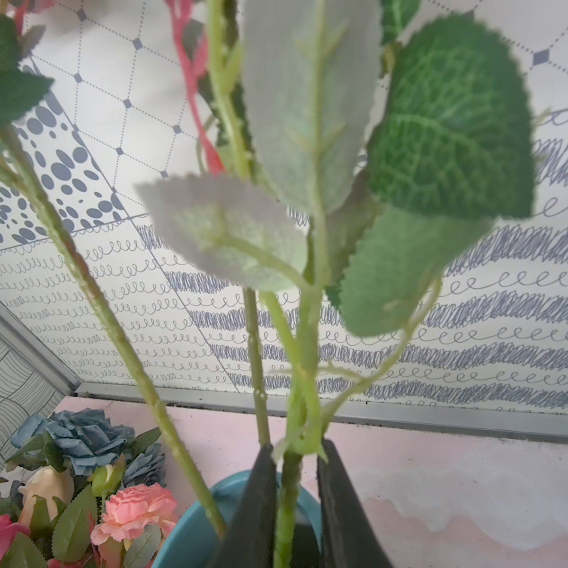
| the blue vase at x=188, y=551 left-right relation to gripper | left |
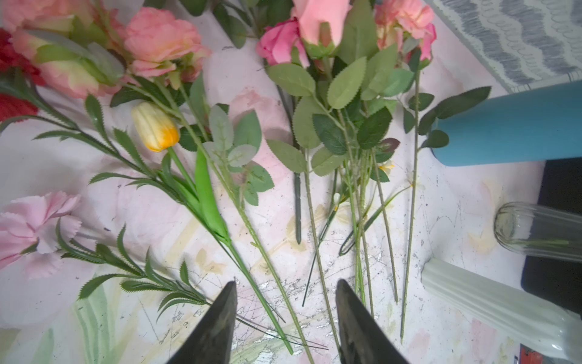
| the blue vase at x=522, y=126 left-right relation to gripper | right |
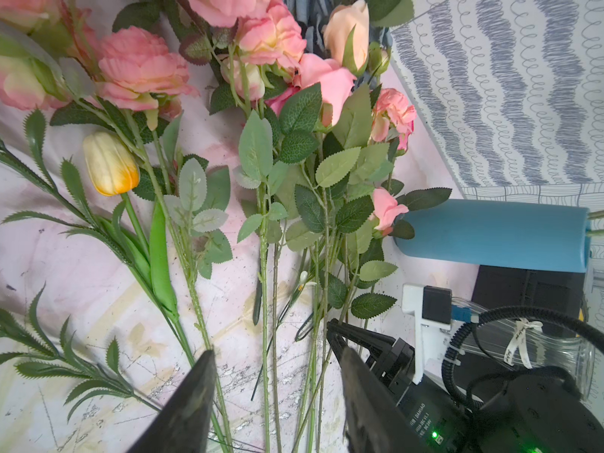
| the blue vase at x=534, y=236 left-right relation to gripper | right |
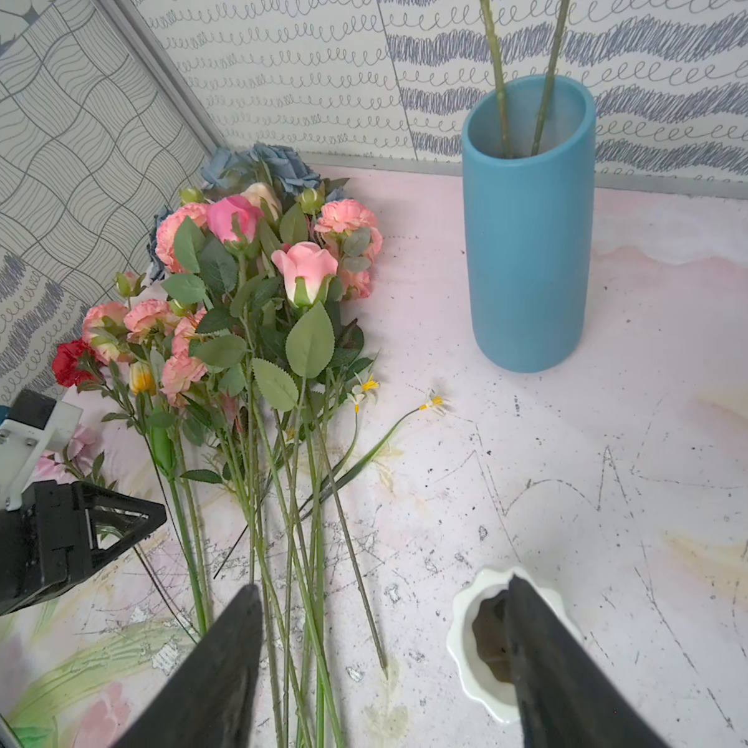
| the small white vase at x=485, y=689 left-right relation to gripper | right |
